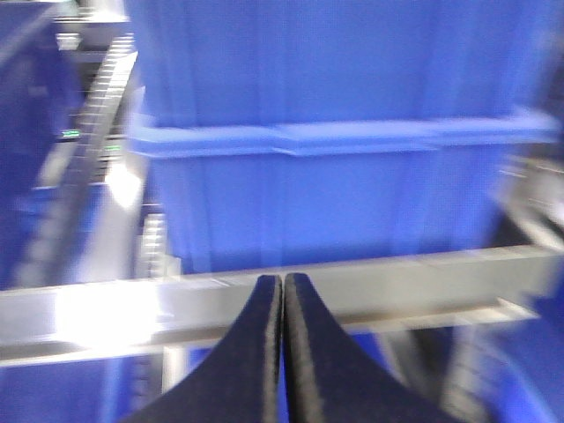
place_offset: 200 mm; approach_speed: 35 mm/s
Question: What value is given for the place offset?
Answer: The place offset is 200 mm.

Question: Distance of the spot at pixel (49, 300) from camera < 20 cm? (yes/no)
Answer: No

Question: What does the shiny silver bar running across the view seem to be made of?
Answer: It seems to be made of metal.

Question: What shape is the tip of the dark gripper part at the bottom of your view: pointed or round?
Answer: Pointed.

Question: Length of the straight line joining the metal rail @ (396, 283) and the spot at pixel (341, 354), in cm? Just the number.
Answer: 41.4

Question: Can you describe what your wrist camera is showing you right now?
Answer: I see a large blue surface with a raised horizontal band, sitting behind a shiny silver bar that crosses the view. Another silver bar runs up the left side, and there is more blue around the edges. My dark gripper pokes in from the bottom, and much of the picture is blurry.

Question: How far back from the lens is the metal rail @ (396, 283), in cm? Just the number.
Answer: 47.1

